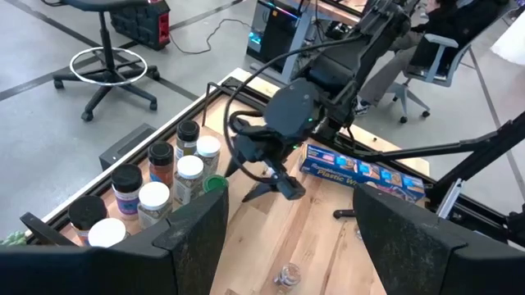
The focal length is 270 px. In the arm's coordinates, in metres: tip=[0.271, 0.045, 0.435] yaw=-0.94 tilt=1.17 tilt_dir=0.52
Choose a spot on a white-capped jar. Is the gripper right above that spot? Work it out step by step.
White-capped jar: at (153, 193)
Where the gripper would land: below the picture
Error right in the picture ≈ -0.114 m
Error up in the picture ≈ 0.183 m
Picture right, in the arm's axes = (cos(yaw), sin(yaw)) = (cos(-0.94), sin(-0.94)) = (0.590, -0.808)
Picture up, in the arm's axes = (-sin(yaw), cos(yaw)) = (0.808, 0.590)
Move = error right × picture right + error up × picture up = -0.114 × (0.590, -0.808) + 0.183 × (0.808, 0.590) = (0.081, 0.200) m
Target = tip + move = (0.271, 0.045) + (0.081, 0.200) = (0.352, 0.245) m
Length of the move = √(0.081² + 0.200²) = 0.216 m
Lined up (within 0.02 m)? 0.216 ≥ 0.02, so no
